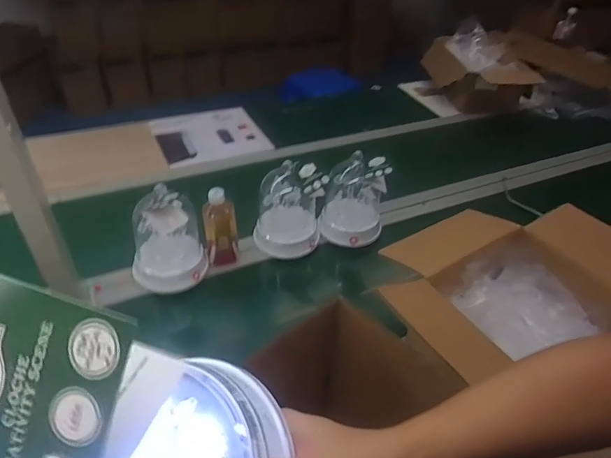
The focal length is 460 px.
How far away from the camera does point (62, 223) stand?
3.694 feet

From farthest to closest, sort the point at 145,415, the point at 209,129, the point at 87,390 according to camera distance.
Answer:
the point at 209,129, the point at 145,415, the point at 87,390

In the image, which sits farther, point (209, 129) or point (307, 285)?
point (209, 129)

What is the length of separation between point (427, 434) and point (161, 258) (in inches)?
28.50

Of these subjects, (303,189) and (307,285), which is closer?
(303,189)

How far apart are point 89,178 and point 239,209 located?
0.468 meters

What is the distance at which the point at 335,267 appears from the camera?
1.179m

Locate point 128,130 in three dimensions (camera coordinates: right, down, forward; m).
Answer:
(-0.529, -0.294, 1.365)

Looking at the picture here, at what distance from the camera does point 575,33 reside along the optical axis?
86.08 inches

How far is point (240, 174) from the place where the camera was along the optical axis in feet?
3.240

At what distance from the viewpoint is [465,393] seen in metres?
0.323

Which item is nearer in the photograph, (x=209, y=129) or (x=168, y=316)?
(x=168, y=316)

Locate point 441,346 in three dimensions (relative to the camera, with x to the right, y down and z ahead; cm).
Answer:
(17.1, 14.8, 57.2)

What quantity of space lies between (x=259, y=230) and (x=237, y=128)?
533 millimetres

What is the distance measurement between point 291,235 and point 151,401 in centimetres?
84.7

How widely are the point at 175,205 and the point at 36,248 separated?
0.784 feet

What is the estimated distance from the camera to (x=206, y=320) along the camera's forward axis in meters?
1.088

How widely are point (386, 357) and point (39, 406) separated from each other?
0.375 m

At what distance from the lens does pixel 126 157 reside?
4.197 ft

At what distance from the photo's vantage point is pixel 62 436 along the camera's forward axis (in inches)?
5.31

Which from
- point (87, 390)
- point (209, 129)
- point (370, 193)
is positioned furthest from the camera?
point (209, 129)

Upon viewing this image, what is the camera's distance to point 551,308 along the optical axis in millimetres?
776

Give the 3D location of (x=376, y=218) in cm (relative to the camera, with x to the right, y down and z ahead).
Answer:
(17.0, -2.6, 109.0)
